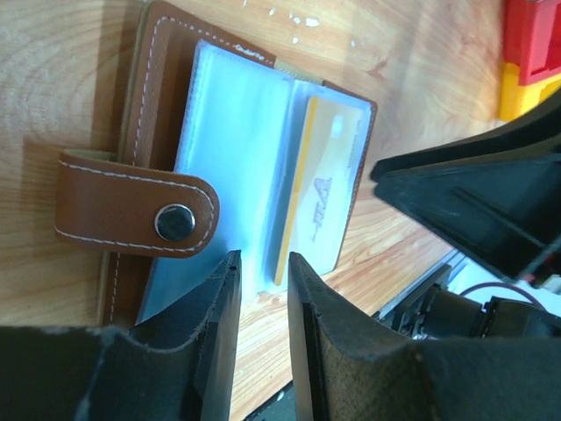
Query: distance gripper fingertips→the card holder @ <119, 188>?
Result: 7 cm
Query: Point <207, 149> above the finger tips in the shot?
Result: yes
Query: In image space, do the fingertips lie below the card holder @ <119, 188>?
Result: yes
